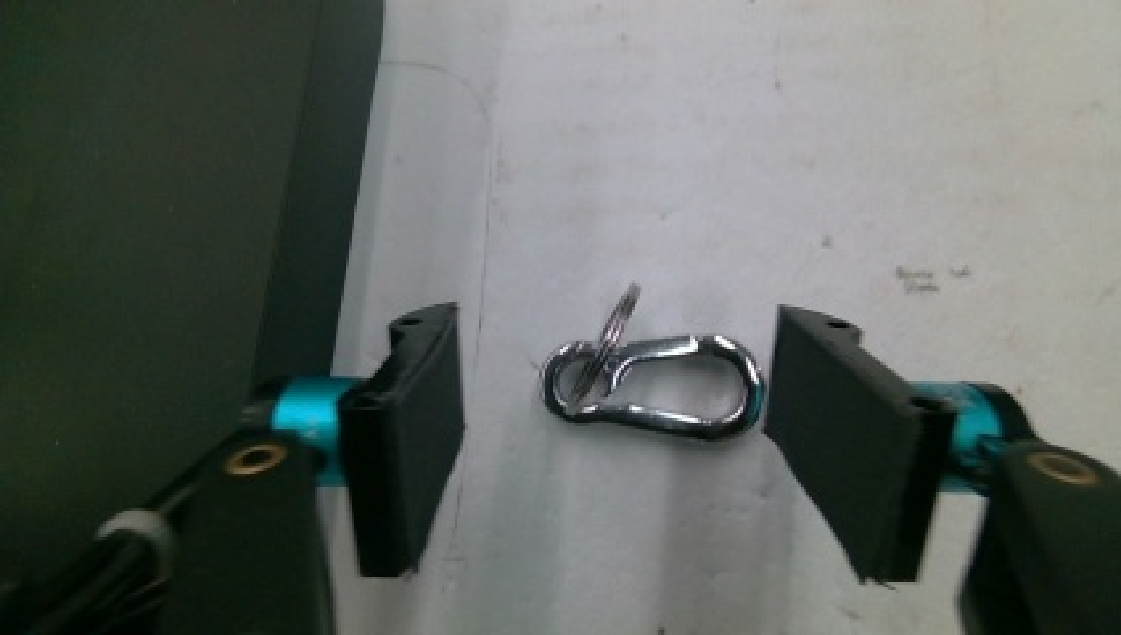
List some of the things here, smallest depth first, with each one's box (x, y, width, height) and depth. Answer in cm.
- silver metal carabiner: [542, 286, 222, 156], 12.6 cm
- metal key ring: [566, 283, 74, 132], 12.8 cm
- black box: [0, 0, 383, 572], 15.3 cm

